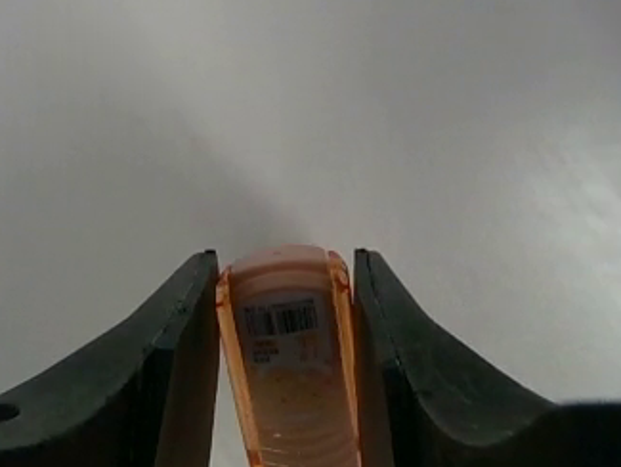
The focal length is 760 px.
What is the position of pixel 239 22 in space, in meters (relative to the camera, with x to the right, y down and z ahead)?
(-0.018, -0.054, 0.191)

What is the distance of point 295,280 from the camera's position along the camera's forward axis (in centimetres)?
13.9

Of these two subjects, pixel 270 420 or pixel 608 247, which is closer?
pixel 270 420

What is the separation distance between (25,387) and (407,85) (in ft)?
0.426

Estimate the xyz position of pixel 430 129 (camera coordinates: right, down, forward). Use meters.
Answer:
(0.031, -0.027, 0.191)

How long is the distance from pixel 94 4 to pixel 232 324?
0.102m

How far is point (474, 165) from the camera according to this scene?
0.626 feet

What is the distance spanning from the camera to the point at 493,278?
19.3 centimetres

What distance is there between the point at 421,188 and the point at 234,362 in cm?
7.4

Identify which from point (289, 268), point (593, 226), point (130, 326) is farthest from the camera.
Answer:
point (593, 226)

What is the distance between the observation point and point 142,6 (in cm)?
19.3

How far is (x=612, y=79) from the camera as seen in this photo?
0.613 ft

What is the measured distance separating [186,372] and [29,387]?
0.059 feet

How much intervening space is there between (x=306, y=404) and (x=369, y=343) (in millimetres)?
45

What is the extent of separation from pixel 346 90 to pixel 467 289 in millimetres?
59

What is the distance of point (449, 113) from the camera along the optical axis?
19.0 centimetres

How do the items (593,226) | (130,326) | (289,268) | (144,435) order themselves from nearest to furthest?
(144,435) → (130,326) → (289,268) → (593,226)

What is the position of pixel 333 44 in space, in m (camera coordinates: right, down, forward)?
(0.006, -0.048, 0.190)

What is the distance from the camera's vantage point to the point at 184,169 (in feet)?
0.641

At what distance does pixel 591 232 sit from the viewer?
0.624 feet

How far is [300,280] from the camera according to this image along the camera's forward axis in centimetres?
13.9
